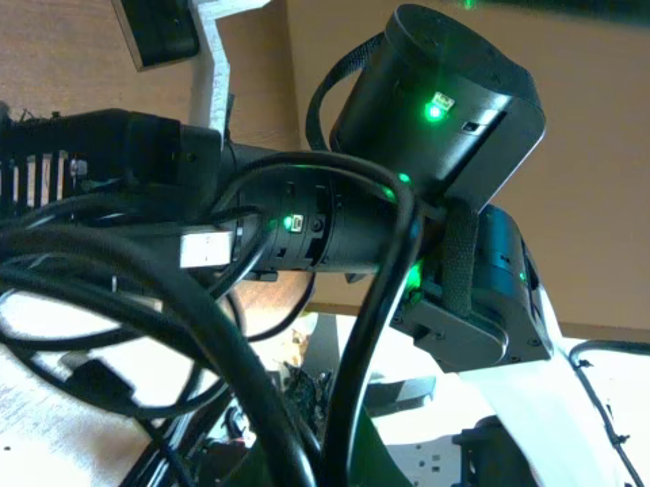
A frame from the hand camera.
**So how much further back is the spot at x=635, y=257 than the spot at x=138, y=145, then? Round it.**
The spot at x=635, y=257 sits 76 centimeters further back.

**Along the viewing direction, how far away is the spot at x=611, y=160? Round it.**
It's about 84 centimeters away.

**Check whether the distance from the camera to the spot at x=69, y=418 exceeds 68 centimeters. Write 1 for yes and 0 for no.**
0

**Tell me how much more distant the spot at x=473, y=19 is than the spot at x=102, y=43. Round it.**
Looks like 38 centimeters.

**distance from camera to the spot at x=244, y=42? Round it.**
Around 69 centimeters.

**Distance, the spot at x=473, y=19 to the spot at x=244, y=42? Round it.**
It's about 43 centimeters.

